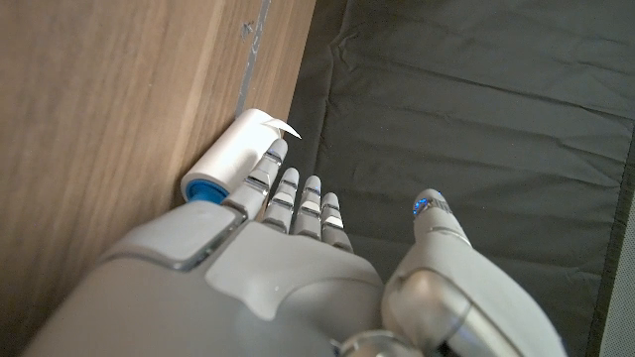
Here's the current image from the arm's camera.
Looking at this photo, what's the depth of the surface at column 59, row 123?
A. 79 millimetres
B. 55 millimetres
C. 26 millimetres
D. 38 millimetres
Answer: A.
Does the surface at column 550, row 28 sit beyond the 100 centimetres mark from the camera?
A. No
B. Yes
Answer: A.
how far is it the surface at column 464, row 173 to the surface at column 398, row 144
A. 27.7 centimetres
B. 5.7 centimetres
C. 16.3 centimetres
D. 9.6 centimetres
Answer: C.
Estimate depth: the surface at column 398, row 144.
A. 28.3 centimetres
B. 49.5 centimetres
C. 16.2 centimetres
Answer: B.
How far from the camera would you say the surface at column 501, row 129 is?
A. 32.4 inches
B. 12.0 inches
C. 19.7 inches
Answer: C.
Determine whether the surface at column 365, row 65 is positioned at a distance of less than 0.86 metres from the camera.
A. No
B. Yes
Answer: B.
